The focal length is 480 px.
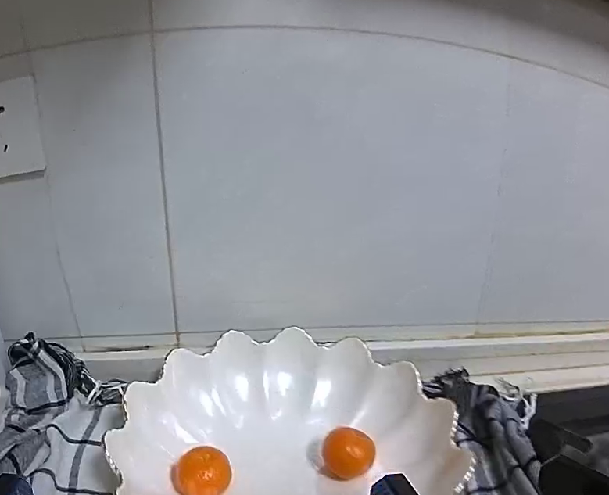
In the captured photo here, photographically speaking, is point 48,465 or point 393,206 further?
point 393,206

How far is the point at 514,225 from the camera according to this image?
0.498m

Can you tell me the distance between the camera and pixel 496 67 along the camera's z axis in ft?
1.412

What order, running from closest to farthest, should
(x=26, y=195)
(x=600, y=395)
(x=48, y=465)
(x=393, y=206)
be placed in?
(x=48, y=465) < (x=26, y=195) < (x=393, y=206) < (x=600, y=395)

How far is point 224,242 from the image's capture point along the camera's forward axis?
0.450m

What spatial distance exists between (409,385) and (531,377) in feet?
0.761

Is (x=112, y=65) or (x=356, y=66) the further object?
(x=356, y=66)

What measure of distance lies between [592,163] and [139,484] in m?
0.569

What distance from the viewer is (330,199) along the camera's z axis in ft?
1.488

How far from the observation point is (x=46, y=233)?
0.412 metres

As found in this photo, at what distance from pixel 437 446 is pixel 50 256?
1.304 ft

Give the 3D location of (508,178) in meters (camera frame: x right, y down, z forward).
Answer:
(0.217, -0.080, 0.476)

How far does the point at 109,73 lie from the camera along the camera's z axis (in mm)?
374

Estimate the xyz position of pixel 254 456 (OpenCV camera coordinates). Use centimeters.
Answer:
(-4.0, 18.1, 39.0)

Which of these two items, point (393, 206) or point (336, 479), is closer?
point (336, 479)

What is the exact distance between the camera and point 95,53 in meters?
0.364

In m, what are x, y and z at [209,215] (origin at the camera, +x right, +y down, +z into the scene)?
(-0.087, -0.030, 0.439)

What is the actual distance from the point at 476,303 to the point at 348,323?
15.5 centimetres

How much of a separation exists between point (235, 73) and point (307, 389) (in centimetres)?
30.2

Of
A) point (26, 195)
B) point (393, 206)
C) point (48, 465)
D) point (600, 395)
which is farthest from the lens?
point (600, 395)

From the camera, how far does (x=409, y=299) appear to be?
510 millimetres

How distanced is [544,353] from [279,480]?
391 mm

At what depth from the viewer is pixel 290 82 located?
0.407m
